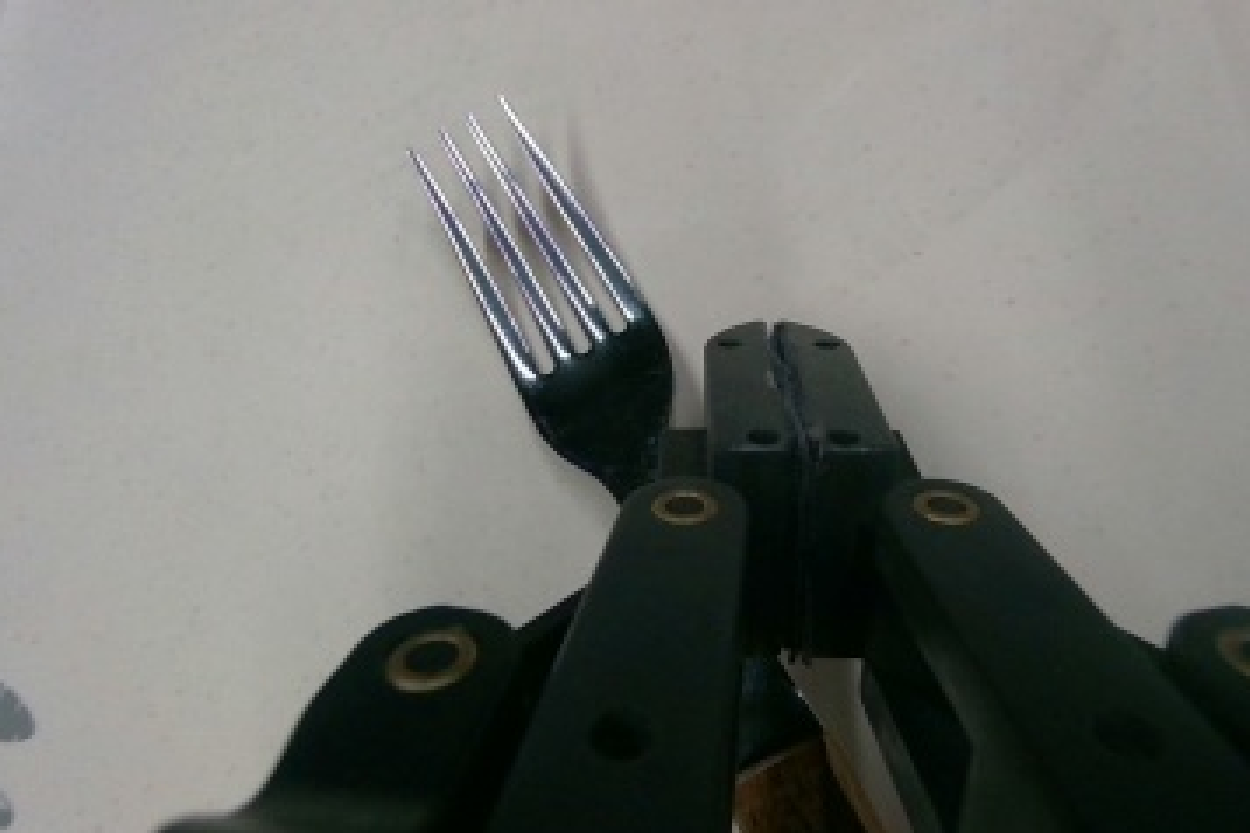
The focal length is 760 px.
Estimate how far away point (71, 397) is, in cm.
13.7
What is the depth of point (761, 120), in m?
0.126
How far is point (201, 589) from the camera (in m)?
0.121
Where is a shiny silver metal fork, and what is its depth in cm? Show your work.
Location: (589, 369)
Endpoints: (496, 331), (622, 269)
Size in pixels = sqrt((622 - 496)^2 + (331 - 269)^2) = 140 px
True size: about 2.3 cm
Distance from the camera = focal length * true size / size in pixels = 760 * 2.3 / 140 = 12.5 cm
